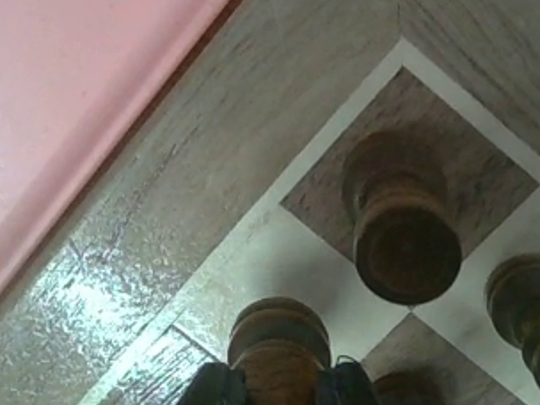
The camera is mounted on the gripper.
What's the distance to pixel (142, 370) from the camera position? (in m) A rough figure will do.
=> 0.13 m
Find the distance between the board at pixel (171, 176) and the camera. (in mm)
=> 119 mm
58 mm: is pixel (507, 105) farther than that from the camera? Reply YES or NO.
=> YES
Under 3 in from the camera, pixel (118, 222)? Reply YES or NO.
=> NO
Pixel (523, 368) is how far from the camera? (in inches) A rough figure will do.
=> 5 in
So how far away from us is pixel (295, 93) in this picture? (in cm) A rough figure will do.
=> 11 cm
